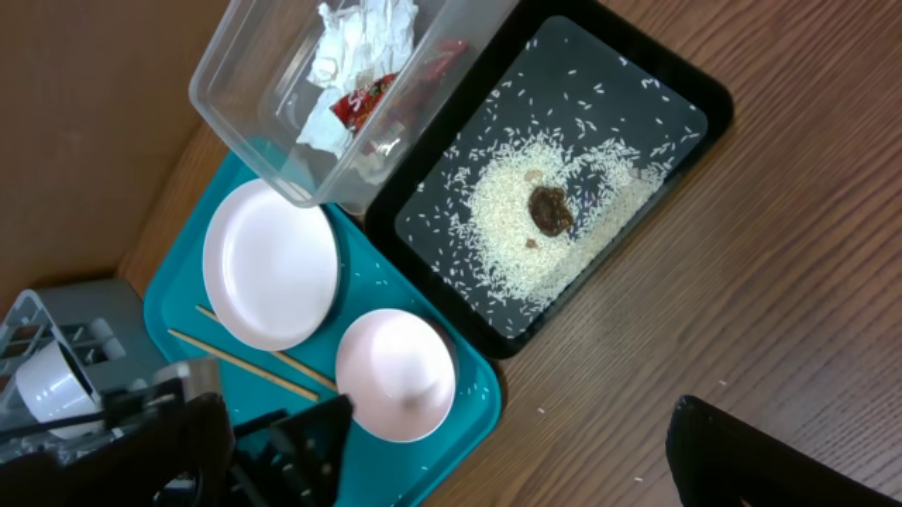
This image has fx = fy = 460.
Guess how far the bowl located at 396,375 is from the lens. Roughly is fine.
about 46cm

How far apart are the teal tray located at 392,472 and the plate located at 271,252 in real space, point to point? Roughly is fine.
about 27cm

Do you know how wide the bowl located at 396,375 is? Roughly is fine.
about 12cm

